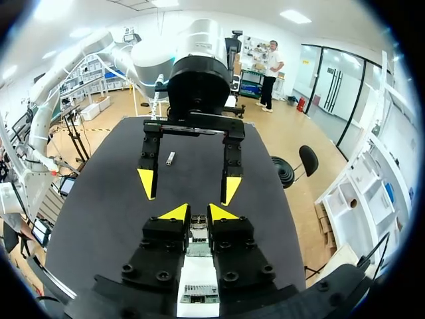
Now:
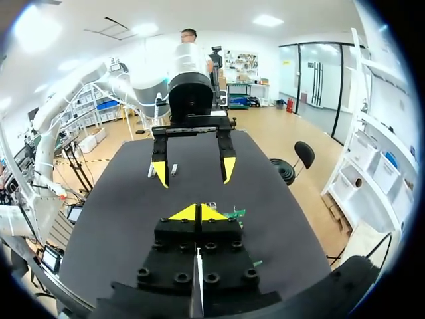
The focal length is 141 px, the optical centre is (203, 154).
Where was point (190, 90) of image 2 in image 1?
[200, 83]
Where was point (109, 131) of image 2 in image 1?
[114, 100]
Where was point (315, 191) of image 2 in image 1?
[310, 197]
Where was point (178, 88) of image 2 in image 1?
[185, 75]
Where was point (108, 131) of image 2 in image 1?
[113, 100]
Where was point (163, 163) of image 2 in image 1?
[151, 171]
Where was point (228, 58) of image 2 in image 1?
[247, 45]
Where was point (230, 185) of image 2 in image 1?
hidden
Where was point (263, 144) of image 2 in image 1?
[267, 138]
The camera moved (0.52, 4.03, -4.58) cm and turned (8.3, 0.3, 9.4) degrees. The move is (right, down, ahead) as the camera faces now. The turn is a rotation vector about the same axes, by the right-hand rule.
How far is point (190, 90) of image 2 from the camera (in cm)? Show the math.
Match in image 1: (200, 83)
Lens distortion: too large to triangulate
Depth by eye ≈ 18.5 cm
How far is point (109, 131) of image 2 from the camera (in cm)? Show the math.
Match in image 1: (114, 100)
Lens distortion: too large to triangulate
Depth by eye ≈ 307.3 cm
